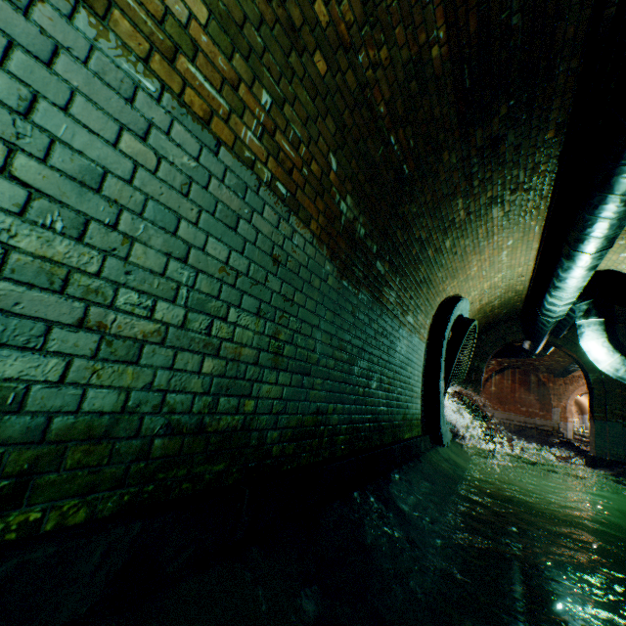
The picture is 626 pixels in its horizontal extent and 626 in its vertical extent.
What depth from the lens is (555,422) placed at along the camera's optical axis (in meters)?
20.2

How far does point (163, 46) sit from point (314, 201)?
1.21m

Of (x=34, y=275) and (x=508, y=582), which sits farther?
(x=508, y=582)

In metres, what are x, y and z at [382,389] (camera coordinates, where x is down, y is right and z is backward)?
(0.95, 0.87, -3.88)

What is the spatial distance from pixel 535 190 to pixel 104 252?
594 centimetres

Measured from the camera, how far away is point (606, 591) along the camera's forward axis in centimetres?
269

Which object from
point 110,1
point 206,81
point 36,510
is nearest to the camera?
point 36,510

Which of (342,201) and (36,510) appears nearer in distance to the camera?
(36,510)

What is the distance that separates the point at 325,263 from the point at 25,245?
5.98ft

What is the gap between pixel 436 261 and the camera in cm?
529

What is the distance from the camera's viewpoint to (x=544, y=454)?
20.1 meters

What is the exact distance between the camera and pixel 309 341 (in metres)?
2.33

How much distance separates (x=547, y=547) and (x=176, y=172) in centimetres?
494

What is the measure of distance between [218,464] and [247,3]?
2.33 m

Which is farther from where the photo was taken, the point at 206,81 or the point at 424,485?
the point at 424,485

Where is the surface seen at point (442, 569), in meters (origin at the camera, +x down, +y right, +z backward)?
(1.84, 0.93, -2.24)

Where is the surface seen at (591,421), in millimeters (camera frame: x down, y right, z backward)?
(3531, 9092, -10227)

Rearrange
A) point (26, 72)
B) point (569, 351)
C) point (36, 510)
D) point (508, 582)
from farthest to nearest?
1. point (569, 351)
2. point (508, 582)
3. point (36, 510)
4. point (26, 72)

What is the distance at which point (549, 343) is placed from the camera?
11.5 meters

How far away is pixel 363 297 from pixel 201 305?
200 centimetres

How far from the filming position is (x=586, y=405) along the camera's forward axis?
32.5 metres

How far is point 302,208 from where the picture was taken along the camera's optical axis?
7.06 ft

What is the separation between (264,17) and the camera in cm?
165
